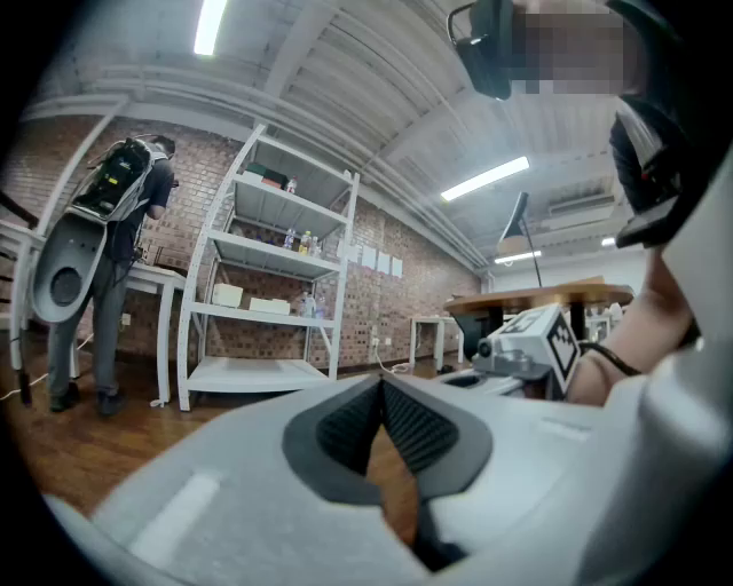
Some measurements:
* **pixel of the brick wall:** [377, 303]
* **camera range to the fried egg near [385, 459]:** Fried egg not visible.
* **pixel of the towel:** Not in this picture.
